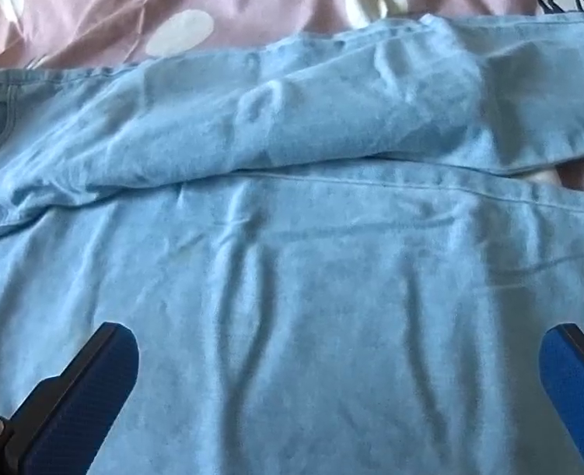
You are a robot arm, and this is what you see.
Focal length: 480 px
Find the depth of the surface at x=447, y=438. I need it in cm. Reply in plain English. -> About 18.3 cm from the camera.
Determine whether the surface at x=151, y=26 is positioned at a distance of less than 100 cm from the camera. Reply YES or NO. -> YES.
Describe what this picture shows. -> A light blue denim garment lies partly folded on a patterned pink fabric, with the dark blue and black fingers of a gripper at the lower left and right edges.
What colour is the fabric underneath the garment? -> Dusty pink with pale spots
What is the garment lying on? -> It is lying on a soft surface covered with patterned fabric, possibly a bed.
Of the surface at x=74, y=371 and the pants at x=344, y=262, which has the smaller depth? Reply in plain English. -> The surface at x=74, y=371 is the nearer one.
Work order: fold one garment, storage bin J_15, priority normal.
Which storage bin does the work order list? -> The work order lists storage bin J_15.
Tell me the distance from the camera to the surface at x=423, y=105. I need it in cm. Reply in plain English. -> 25.4 cm or so.
